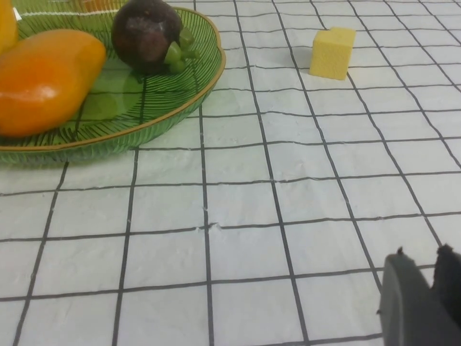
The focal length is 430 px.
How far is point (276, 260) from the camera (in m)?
0.254
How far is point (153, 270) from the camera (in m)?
0.246
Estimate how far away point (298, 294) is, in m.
0.238
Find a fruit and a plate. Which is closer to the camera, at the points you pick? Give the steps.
Fruit: pixel (36, 83), depth ≈ 30.0 cm
Plate: pixel (136, 105), depth ≈ 36.3 cm
Depths: 30.0 < 36.3
Closer: fruit
